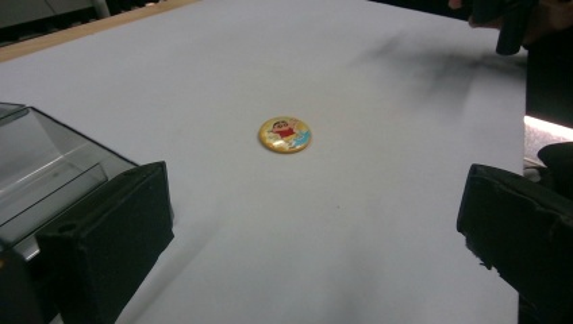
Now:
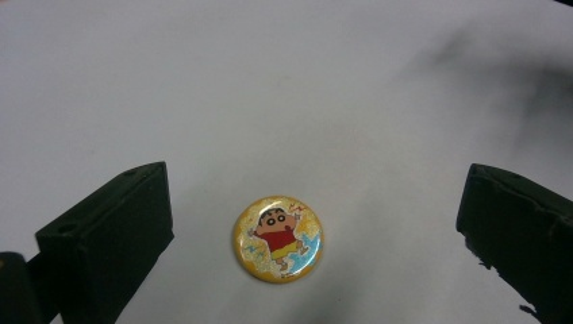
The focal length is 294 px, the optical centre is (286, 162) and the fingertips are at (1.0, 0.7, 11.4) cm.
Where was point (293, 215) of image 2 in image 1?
[292, 123]
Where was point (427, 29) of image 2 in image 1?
[370, 37]
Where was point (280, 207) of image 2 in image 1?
[284, 120]
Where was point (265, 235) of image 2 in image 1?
[277, 132]
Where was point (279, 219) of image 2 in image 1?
[284, 125]
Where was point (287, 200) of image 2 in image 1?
[287, 117]
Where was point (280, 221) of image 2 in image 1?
[285, 126]
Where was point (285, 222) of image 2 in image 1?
[288, 126]
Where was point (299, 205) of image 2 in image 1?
[295, 119]
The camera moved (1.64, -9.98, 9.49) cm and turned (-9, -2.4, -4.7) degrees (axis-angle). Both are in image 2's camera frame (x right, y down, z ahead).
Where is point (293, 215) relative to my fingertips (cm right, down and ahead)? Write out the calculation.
Match in image 1: (292, 123)
Lens distortion: small
Corrected for the turn = (292, 123) rotated by (9, 2.4, 4.7) degrees = (310, 76)
Disparity in y = 76 - 215 = -139 px
Pixels from centre = 76 - 162 = -86 px
Depth = (focal length * move down - pixels from centre * move ahead) / disparity = (294 * (-9.98) - (-86) * 9.49) / (-139) = (-2934.12 - (-816.14)) / (-139) = -2117.98 / (-139) = 15.2 cm
Right of the camera = (x - centre x) * depth / focal length = (293 - 286) * 15.2 / 294 = 0.4 cm
Down from the camera = (y - centre y) * depth / focal length = (215 - 162) * 15.2 / 294 = 2.7 cm
Offset = (right, down, depth) - fingertips = (0.4, 2.7, 15.2) - (1.0, 0.7, 11.4) = (-0.6, 2.0, 3.8) cm
Between the fingers? no
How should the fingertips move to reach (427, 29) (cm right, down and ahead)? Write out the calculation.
Match in image 1: (370, 37)
Lens distortion: small
Corrected for the turn = (370, 37) rotated by (9, 2.4, 4.7) degrees = (404, -15)
Disparity in y = -15 - 29 = -44 px
Pixels from centre = -15 - 162 = -177 px
Depth = (focal length * move down - pixels from centre * move ahead) / disparity = (294 * (-9.98) - (-177) * 9.49) / (-44) = (-2934.12 - (-1679.73)) / (-44) = -1254.39 / (-44) = 28.5 cm
Right of the camera ≈ 13.7 cm
Down from the camera ≈ -13.0 cm
Offset = (right, down, depth) - fingertips = (13.7, -13.0, 28.5) - (1.0, 0.7, 11.4) = (12.7, -13.7, 17.1) cm
Between the fingers? no
